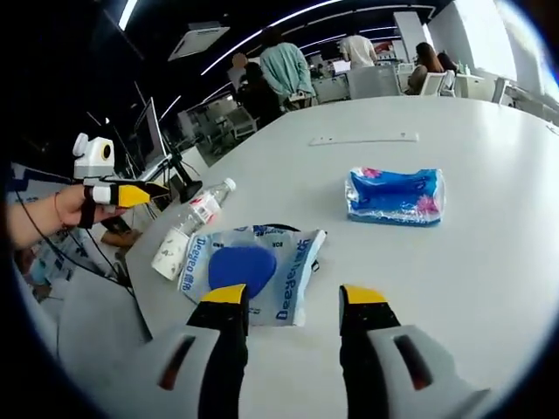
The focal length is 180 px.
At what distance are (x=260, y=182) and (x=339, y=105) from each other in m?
0.70

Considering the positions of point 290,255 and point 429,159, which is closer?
point 290,255

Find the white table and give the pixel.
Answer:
(489, 262)

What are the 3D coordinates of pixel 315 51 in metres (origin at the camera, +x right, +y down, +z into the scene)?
(0.719, -4.201, 3.746)

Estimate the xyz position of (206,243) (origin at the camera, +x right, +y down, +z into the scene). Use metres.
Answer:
(-0.132, 0.062, 0.267)

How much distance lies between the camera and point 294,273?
0.16 meters

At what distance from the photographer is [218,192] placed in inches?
14.90

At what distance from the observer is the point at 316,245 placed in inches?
6.93

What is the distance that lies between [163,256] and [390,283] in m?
0.32

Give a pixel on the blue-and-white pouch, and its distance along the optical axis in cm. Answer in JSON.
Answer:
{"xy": [253, 268], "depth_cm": 20.0}

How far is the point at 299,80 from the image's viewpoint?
1436 mm

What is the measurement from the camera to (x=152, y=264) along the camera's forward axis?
23.2 cm

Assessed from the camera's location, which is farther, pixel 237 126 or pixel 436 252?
pixel 237 126

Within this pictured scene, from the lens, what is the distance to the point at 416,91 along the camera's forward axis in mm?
1247

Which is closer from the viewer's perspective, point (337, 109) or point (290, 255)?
point (290, 255)

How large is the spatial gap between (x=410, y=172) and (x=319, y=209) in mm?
172

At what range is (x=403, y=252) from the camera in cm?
16.9

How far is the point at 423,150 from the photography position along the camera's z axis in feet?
0.96

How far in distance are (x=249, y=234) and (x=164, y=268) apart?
163mm
